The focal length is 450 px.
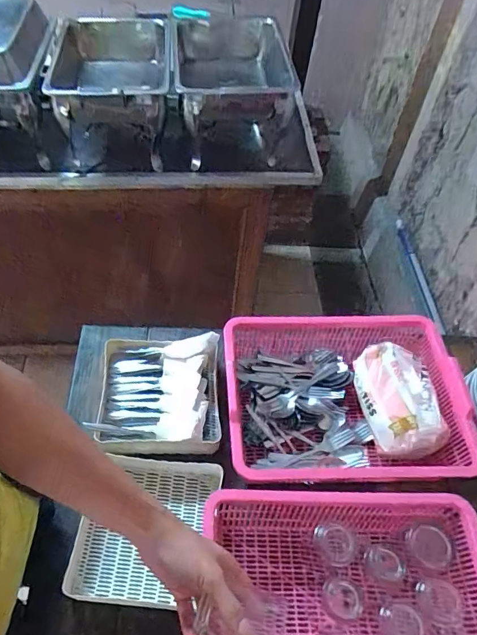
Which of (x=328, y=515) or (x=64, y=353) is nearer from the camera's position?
(x=328, y=515)

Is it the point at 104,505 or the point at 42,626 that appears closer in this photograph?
the point at 104,505

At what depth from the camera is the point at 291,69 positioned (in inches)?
47.82

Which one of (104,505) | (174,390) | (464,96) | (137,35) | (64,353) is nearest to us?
(104,505)

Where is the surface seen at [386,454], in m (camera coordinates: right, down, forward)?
(0.252, 0.238, 0.758)

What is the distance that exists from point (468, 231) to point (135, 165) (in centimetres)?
113.0

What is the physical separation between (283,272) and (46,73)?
1.22 m

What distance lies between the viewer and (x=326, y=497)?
629 mm

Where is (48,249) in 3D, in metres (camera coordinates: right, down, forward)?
(-0.570, -0.197, 1.342)

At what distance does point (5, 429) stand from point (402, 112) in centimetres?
234.8

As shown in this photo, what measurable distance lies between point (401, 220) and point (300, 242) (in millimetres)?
449

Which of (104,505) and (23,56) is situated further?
(23,56)

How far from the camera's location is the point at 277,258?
214.3 cm

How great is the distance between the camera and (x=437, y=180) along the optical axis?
1.83 meters

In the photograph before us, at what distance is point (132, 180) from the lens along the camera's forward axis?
113.9 cm

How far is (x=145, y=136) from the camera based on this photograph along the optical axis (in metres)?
1.13

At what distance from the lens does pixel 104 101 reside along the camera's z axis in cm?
108.0

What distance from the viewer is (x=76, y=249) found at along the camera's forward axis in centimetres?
135.1

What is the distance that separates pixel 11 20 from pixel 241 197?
646mm

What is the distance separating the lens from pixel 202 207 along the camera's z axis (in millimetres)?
1207

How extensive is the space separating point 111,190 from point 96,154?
9.7 centimetres

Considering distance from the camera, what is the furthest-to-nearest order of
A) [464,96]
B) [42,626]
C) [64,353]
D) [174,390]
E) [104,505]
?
1. [464,96]
2. [64,353]
3. [174,390]
4. [42,626]
5. [104,505]

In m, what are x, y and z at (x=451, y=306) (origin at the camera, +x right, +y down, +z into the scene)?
(0.745, -0.024, 1.662)
